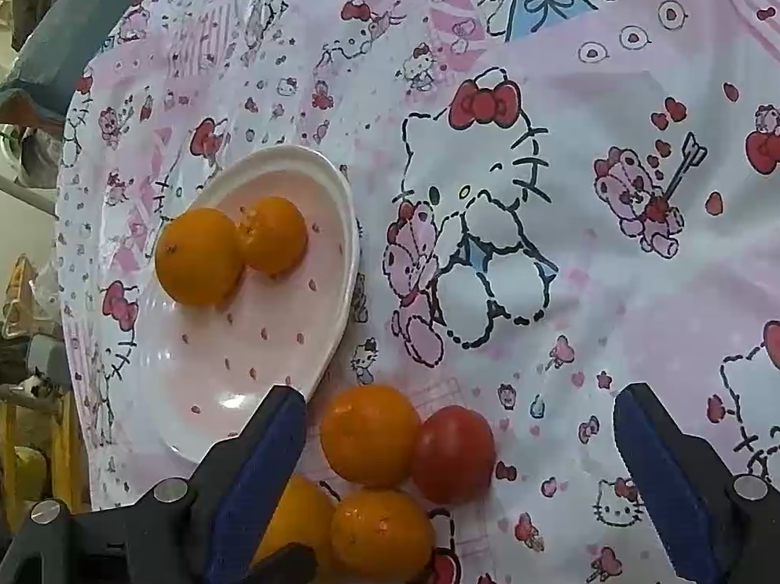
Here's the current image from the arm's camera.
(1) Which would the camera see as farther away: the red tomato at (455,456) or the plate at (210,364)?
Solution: The plate
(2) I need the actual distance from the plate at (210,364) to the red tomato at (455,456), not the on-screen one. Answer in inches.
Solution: 7.6in
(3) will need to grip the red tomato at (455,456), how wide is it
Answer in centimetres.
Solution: 2.9cm
